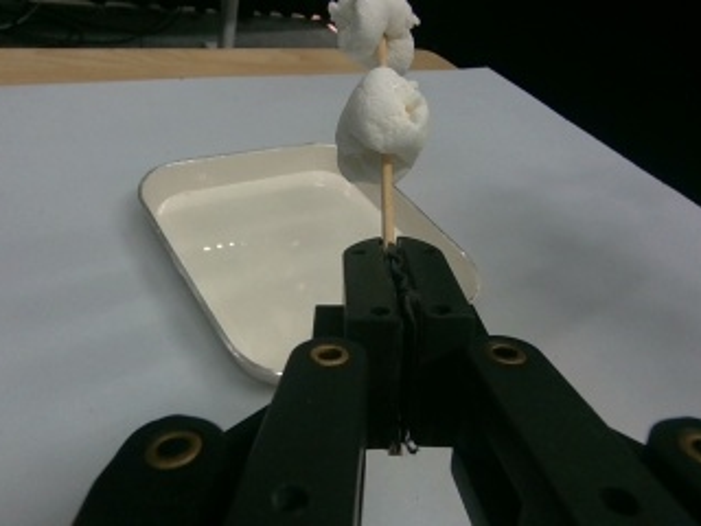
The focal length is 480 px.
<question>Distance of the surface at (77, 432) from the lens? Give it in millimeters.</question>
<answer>It's about 169 millimeters away.</answer>
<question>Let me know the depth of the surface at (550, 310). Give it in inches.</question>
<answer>Around 11.5 inches.</answer>
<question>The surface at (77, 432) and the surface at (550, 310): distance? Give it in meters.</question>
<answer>Just about 0.255 meters.</answer>
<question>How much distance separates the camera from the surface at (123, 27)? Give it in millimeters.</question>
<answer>Around 1768 millimeters.</answer>
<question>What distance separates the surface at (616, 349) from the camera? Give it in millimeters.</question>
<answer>It's roughly 284 millimeters from the lens.</answer>
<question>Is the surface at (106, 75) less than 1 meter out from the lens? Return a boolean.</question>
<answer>True</answer>
